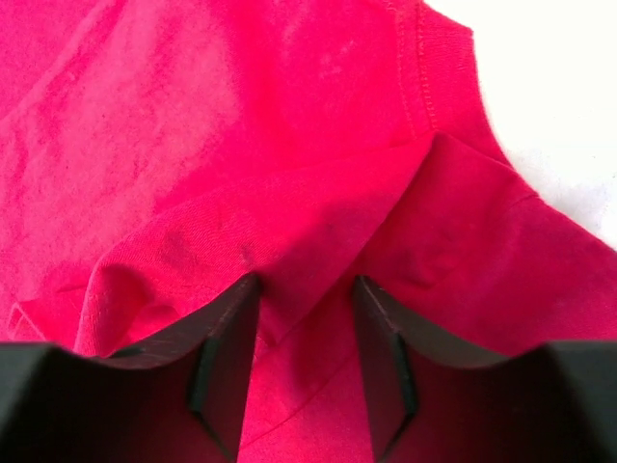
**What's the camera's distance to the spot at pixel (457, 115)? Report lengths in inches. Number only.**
5.5

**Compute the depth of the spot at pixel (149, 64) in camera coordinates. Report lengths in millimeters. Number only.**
167

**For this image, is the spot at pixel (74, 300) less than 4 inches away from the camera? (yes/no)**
No.

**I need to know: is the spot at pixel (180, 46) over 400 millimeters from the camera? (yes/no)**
No.

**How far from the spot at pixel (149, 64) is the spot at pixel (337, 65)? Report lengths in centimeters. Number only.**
8.4

